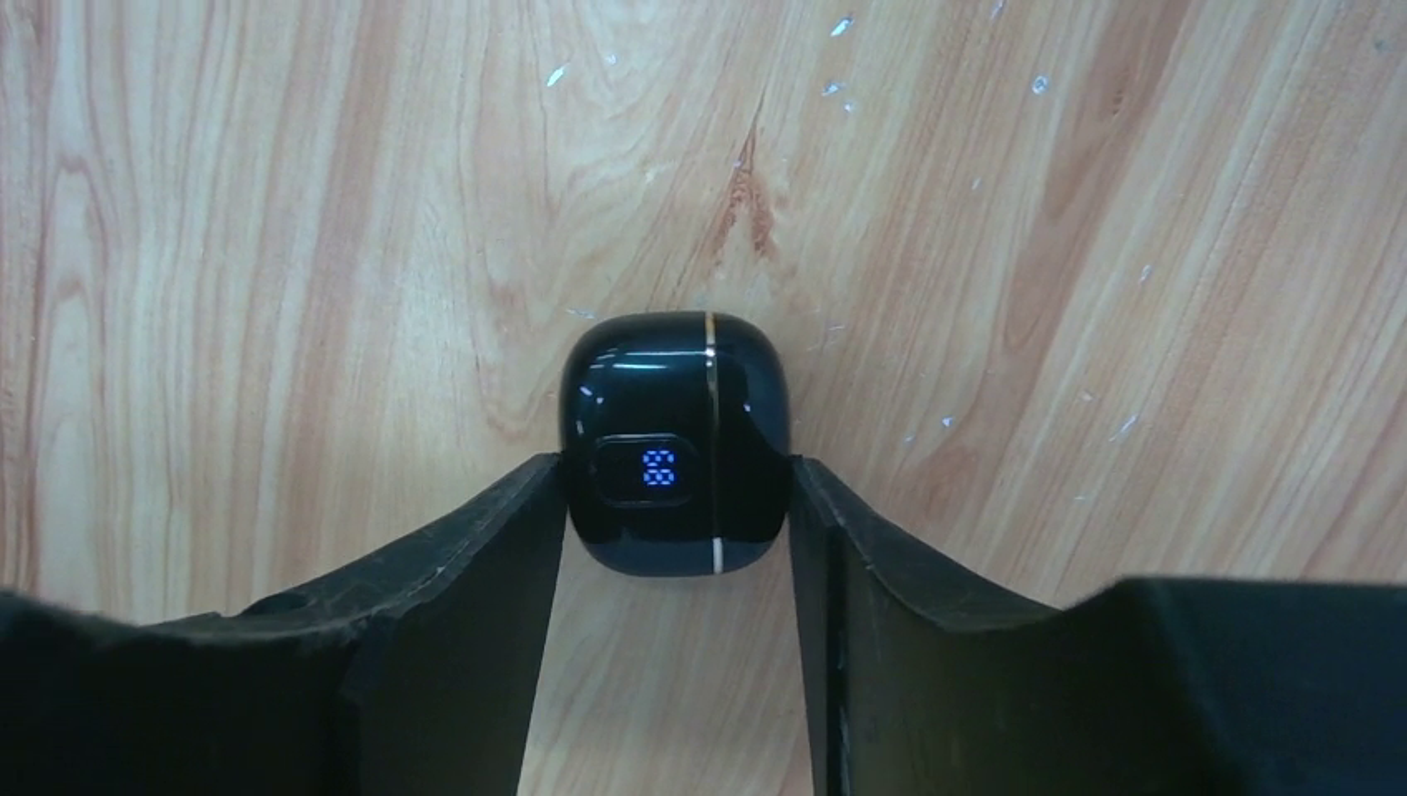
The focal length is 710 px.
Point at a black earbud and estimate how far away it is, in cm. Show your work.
Pixel: (676, 418)
Endpoints: (675, 312), (675, 574)
Size in pixels = 574 - 312 = 262 px
Physical size: about 5.2 cm
Depth = focal length * physical size / size in pixels = 710 * 5.2 / 262 = 14.1 cm
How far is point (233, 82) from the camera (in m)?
0.133
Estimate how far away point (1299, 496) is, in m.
0.161
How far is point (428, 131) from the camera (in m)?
0.137
